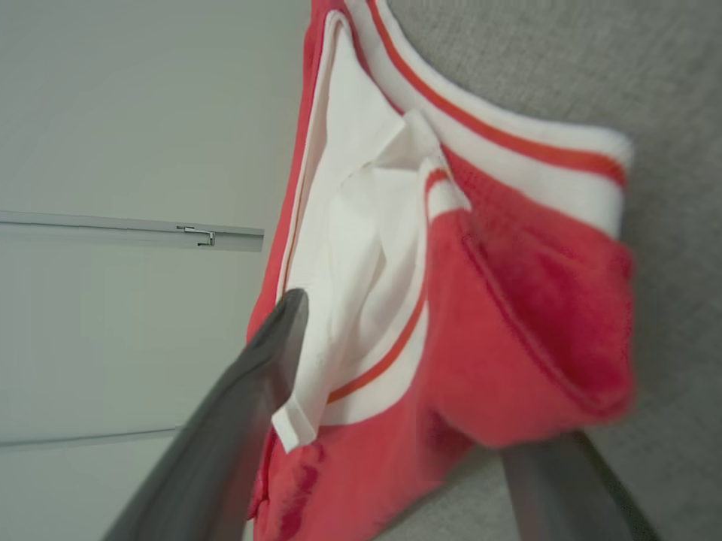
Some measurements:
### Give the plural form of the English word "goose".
Geese

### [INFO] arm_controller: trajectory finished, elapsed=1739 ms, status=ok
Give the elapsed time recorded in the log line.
1739 ms

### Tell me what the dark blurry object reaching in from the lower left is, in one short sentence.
It is one of the gripper's fingers.

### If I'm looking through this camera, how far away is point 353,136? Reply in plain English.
0.13 m, roughly.

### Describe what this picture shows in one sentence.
A crumpled red and white item with orange-striped trim lies on a grey surface beside pale panels, with dark gripper fingers in the foreground.

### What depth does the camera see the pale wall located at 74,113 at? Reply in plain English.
I'd say 0.58 m.

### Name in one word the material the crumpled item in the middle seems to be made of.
Fabric

